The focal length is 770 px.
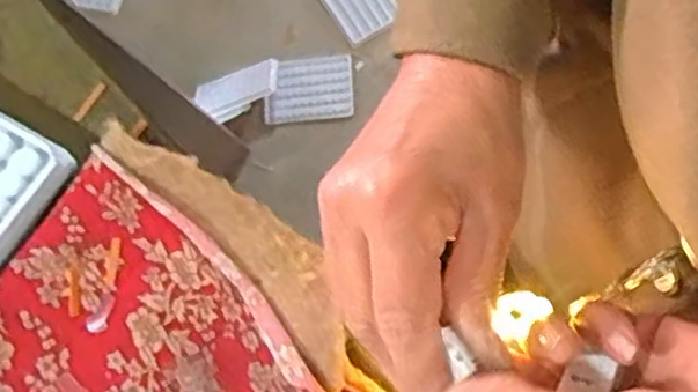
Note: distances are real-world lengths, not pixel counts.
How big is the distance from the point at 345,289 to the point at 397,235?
1.48 inches

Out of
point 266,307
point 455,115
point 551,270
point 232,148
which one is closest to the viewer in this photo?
point 455,115

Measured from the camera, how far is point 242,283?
353mm

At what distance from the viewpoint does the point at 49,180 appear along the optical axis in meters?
0.382

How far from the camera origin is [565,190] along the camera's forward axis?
0.390 meters

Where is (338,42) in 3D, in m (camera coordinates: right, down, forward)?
(-0.014, -0.226, 1.145)

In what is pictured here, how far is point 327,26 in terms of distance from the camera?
3.802 ft

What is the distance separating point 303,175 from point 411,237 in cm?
93.0

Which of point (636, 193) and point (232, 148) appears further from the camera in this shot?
point (232, 148)

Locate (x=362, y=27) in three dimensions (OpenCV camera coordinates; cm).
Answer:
(2.1, -24.7, 113.3)

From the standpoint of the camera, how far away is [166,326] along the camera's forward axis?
0.362 metres

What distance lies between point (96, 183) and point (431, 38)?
0.571 ft

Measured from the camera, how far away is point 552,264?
0.391 metres

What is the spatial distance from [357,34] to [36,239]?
2.654 ft

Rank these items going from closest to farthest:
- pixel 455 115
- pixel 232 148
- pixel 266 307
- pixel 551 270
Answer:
pixel 455 115, pixel 266 307, pixel 551 270, pixel 232 148

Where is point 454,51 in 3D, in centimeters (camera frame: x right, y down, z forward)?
(4.0, -5.5, 29.0)

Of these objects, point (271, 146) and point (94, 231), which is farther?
point (271, 146)

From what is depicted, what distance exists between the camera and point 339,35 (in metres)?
1.148

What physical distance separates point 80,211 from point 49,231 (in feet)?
0.053

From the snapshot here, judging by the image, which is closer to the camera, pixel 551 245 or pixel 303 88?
pixel 551 245

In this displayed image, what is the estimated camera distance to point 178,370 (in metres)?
0.356

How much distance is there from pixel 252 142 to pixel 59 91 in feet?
2.345

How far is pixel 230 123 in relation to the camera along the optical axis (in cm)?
109.9
